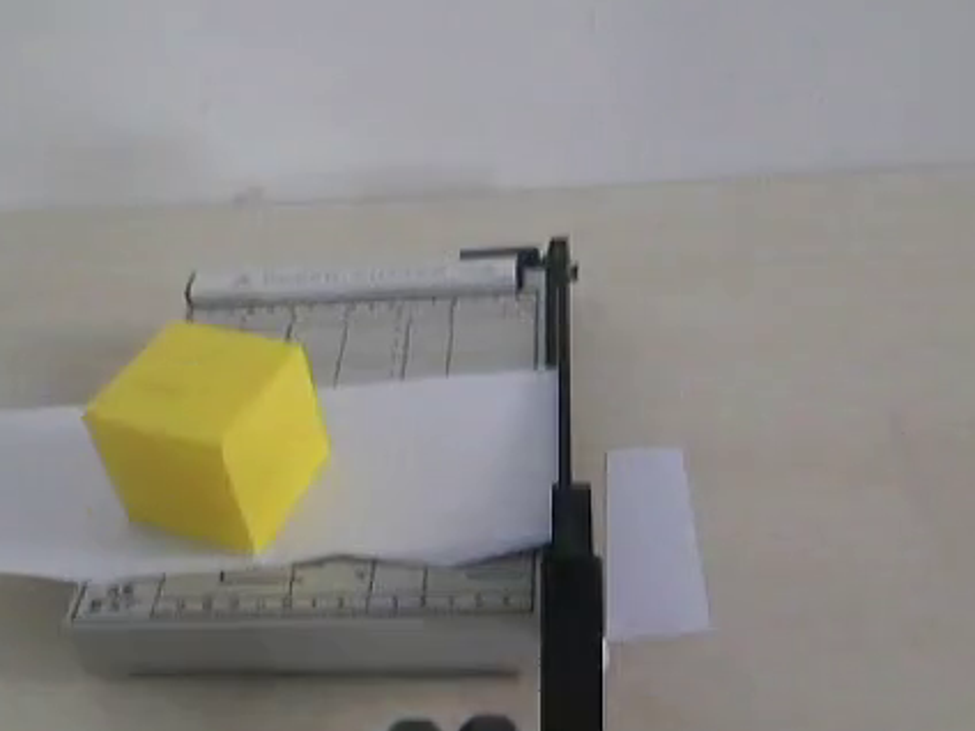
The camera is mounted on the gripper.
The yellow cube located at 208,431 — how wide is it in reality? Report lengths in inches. Around 3.8 in, I'd say.
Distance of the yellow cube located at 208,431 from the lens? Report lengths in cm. About 40.0 cm.
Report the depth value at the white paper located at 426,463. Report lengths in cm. The white paper located at 426,463 sits about 46.1 cm away.
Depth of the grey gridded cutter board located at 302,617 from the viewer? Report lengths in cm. Estimated at 41.1 cm.
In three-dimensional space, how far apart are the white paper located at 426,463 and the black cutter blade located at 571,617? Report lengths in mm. They're about 124 mm apart.
